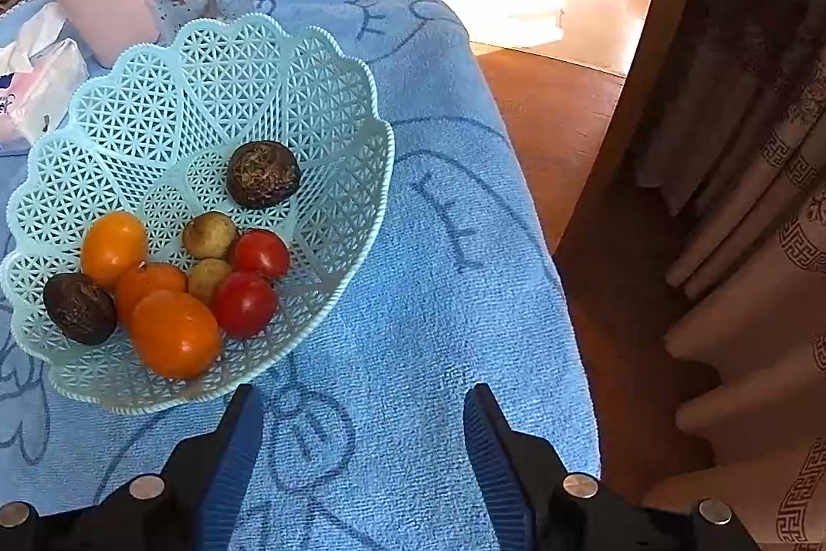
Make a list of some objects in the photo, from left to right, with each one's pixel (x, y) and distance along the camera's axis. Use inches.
small brown fruit: [83, 311], 7.6 in
light blue plastic basket: [153, 137], 10.5 in
small brown fruit: [204, 277], 8.4 in
small brown fruit: [211, 234], 8.7 in
red tomato: [244, 303], 7.7 in
small brown fruit: [260, 175], 9.0 in
red tomato: [262, 252], 8.5 in

